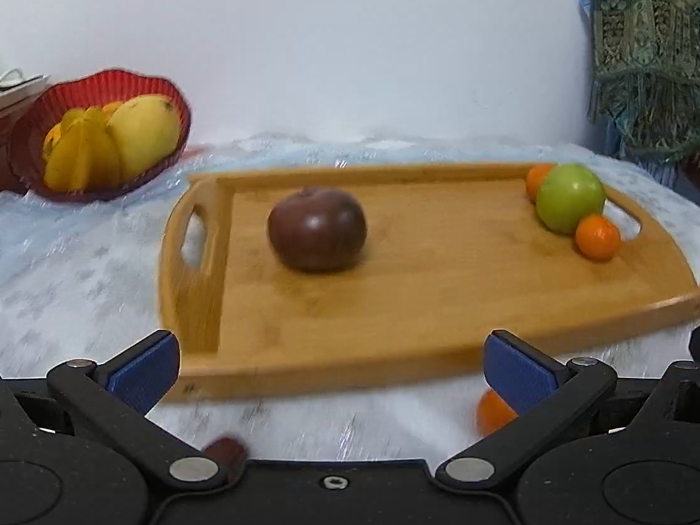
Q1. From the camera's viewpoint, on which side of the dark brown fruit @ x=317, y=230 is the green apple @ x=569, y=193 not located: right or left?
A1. left

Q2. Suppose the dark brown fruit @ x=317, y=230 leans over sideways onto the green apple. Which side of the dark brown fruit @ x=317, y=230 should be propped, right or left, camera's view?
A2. right

